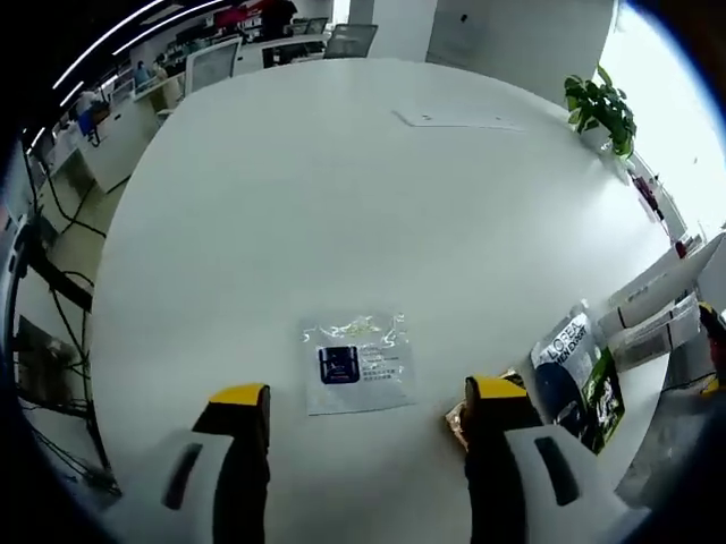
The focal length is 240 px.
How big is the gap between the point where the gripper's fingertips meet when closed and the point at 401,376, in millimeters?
27

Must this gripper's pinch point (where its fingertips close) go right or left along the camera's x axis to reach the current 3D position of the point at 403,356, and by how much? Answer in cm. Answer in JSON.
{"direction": "right", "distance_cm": 2.5}

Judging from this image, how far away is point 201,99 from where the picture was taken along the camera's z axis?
14.93 inches

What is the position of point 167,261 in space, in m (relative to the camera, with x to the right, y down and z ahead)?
(-0.178, -0.010, 0.158)

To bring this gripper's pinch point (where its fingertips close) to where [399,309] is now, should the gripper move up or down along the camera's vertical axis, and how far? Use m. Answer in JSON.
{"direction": "up", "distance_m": 0.026}

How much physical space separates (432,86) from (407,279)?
1.724 feet

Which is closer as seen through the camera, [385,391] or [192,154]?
[385,391]

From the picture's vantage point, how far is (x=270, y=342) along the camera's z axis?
13.7 centimetres

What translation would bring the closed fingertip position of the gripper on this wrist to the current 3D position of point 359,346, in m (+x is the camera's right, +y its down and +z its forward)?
(-0.002, -0.005, 0.016)

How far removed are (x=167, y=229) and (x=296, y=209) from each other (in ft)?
0.464

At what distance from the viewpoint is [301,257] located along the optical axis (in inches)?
6.62

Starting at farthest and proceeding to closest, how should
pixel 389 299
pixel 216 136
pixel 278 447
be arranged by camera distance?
pixel 216 136 → pixel 389 299 → pixel 278 447

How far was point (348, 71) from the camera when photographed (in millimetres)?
442

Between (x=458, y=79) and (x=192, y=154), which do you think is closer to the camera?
(x=192, y=154)

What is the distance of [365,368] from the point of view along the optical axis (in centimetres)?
13.4

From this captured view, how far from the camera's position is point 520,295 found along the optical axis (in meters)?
0.166

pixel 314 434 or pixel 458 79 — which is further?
pixel 458 79

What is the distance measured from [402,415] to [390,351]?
0.041 metres

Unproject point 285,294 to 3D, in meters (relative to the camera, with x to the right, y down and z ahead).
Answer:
(-0.055, 0.015, 0.154)

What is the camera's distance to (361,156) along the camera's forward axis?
0.233m

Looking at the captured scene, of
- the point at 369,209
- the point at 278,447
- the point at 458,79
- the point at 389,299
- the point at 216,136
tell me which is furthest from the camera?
the point at 458,79

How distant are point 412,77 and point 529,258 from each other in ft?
1.818

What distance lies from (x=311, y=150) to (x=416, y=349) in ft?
0.745

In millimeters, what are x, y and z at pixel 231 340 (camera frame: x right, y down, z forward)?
(-89, 45, 135)

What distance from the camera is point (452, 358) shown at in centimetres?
14.0

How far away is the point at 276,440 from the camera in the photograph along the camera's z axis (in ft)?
0.353

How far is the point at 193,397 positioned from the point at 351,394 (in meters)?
0.108
